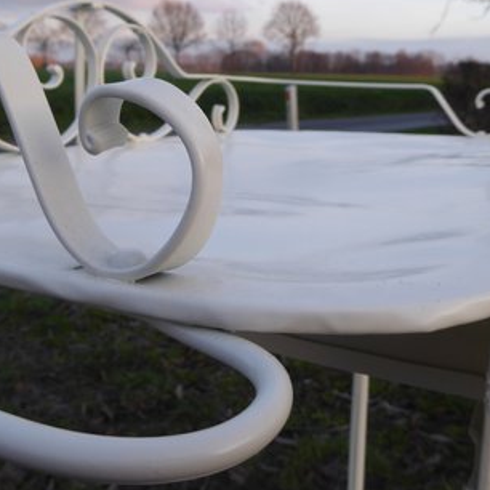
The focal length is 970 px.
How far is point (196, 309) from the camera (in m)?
0.347
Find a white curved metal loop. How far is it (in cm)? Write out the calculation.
Pixel: (191, 138)
Edge pixels: (125, 82), (204, 244)
Size in pixels = sqrt((204 - 125)^2 + (244 - 82)^2) = 180 px
Real size: about 6.5 cm
Distance from the camera = focal length * real size / size in pixels = 970 * 6.5 / 180 = 35.0 cm
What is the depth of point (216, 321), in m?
0.345
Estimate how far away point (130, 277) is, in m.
0.363
